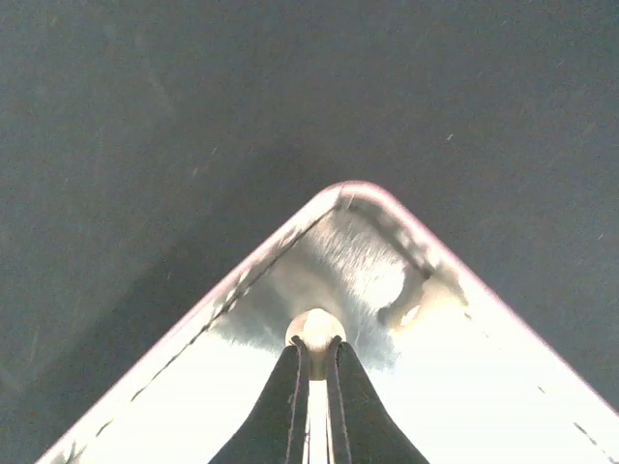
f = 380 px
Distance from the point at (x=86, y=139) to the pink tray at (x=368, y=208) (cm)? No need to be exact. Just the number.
11

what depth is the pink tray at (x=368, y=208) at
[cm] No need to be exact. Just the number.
14

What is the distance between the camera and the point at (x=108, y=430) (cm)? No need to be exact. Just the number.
14

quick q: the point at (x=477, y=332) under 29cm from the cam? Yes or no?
yes

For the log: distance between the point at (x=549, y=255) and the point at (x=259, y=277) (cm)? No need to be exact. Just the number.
11

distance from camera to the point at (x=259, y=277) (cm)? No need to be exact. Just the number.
14

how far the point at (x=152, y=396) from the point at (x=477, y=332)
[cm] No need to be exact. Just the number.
12

